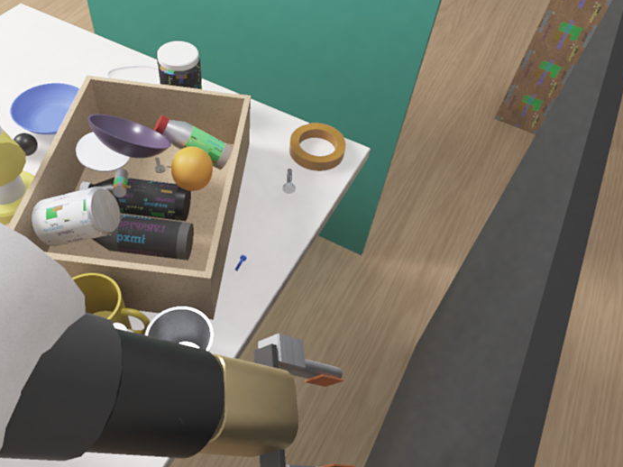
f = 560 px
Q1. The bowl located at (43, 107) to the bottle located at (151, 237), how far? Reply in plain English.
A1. They're about 44.7 centimetres apart.

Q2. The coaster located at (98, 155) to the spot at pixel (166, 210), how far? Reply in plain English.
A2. They're about 14.5 centimetres apart.

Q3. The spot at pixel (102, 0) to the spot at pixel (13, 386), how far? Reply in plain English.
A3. They're about 153.2 centimetres apart.

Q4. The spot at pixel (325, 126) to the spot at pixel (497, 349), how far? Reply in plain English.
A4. They're about 76.1 centimetres apart.

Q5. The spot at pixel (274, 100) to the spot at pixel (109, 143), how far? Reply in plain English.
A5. They're about 67.9 centimetres apart.

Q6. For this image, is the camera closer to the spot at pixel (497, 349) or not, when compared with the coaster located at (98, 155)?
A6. yep

